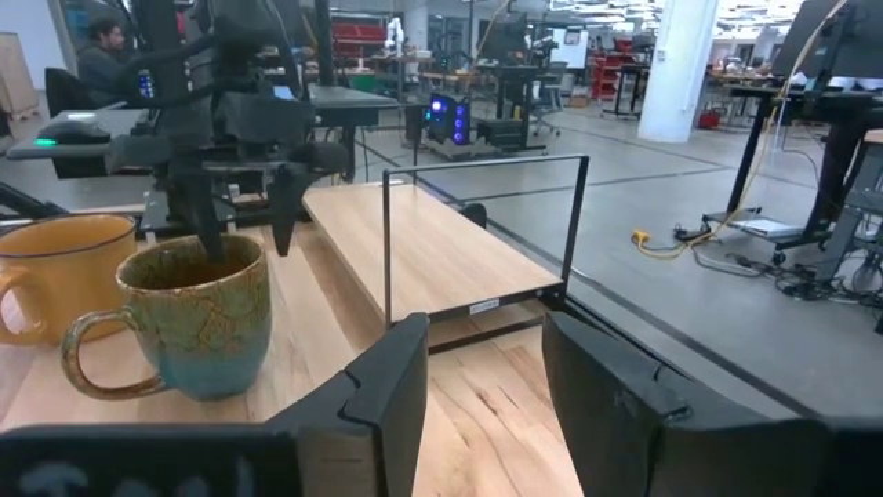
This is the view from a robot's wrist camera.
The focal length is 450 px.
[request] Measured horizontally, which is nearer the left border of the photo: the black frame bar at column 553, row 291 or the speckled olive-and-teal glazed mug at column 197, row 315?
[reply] the speckled olive-and-teal glazed mug
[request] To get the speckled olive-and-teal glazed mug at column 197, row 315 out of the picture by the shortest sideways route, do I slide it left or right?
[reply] left
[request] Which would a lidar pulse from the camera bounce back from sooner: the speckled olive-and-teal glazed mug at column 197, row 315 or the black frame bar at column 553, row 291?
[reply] the speckled olive-and-teal glazed mug
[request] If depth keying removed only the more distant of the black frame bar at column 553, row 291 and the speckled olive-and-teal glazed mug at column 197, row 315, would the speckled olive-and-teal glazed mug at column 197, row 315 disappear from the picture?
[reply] no
